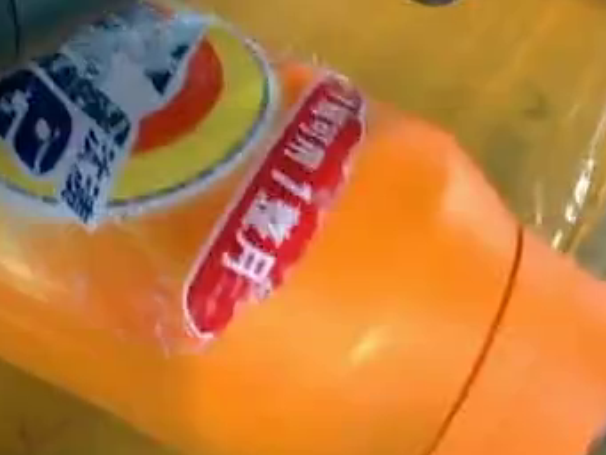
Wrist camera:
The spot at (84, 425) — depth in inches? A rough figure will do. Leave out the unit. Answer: 7
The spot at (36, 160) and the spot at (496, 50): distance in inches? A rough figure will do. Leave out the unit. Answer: 8
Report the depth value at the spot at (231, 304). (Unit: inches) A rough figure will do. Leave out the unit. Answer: 5
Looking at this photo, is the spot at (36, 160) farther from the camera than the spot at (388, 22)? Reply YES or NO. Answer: NO
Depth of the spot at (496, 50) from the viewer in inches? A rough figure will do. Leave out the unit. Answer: 11
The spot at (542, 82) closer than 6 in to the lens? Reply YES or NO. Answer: NO
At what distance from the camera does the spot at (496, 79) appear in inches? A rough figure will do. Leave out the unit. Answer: 10
